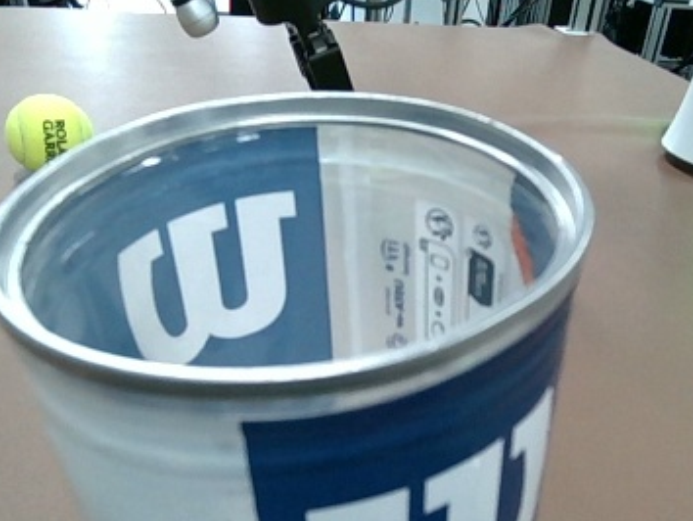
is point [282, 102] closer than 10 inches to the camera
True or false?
true

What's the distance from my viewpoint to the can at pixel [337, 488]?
approx. 3.4 inches

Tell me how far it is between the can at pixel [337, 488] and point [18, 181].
approx. 25.5 inches

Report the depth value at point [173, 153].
approx. 5.3 inches

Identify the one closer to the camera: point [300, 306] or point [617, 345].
point [300, 306]

